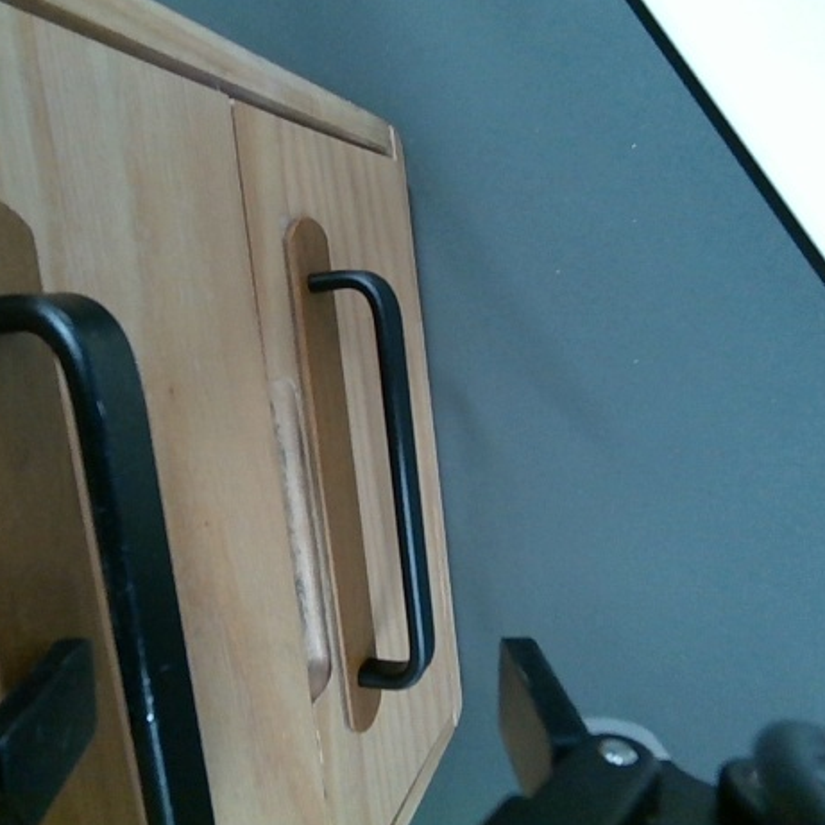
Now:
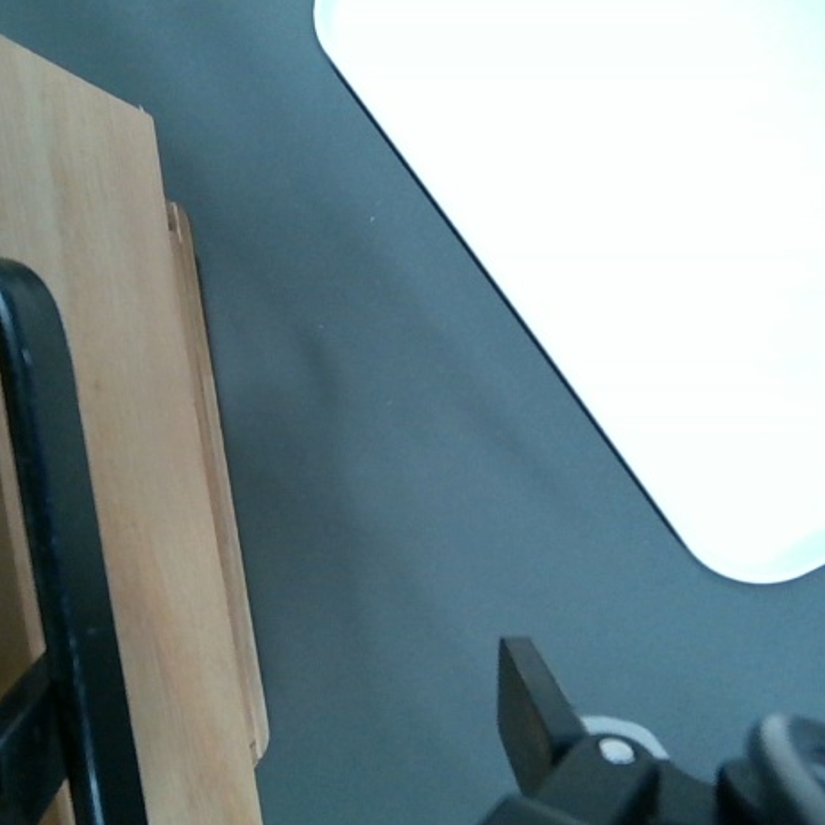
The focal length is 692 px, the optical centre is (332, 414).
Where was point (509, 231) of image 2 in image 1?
[822, 161]
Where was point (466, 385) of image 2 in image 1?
[738, 344]
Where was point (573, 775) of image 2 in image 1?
on the gripper
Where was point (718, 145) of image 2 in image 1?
out of view
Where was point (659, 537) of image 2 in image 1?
out of view
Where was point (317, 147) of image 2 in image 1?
[571, 58]
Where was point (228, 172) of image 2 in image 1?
[455, 89]
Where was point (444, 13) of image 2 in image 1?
out of view
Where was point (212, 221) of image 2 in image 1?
[431, 146]
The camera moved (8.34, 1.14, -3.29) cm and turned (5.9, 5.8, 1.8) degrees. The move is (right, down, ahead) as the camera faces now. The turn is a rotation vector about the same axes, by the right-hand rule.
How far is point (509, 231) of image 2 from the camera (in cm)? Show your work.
Match in image 1: (822, 161)
Lens distortion: small
With the camera's turn undone = (822, 161) rotated by (-5.9, -5.8, -1.8) degrees = (704, 239)
Shift in x = 704 − 509 = 195 px
Pixels from centre = 704 − 332 = 372 px
Depth = (focal length × move right − pixels from centre × move ahead) ÷ shift = (692 × 8.34 − 372 × (-3.29)) ÷ 195 = (5771.28 − (-1223.88)) ÷ 195 = 6995.16 ÷ 195 = 35.9 cm
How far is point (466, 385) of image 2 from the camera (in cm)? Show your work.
Match in image 1: (738, 344)
Lens distortion: small
With the camera's turn undone = (738, 344) rotated by (-5.9, -5.8, -1.8) degrees = (646, 406)
Shift in x = 646 − 466 = 180 px
Pixels from centre = 646 − 332 = 314 px
Depth = (focal length × move right − pixels from centre × move ahead) ÷ shift = (692 × 8.34 − 314 × (-3.29)) ÷ 180 = (5771.28 − (-1033.06)) ÷ 180 = 6804.34 ÷ 180 = 37.8 cm
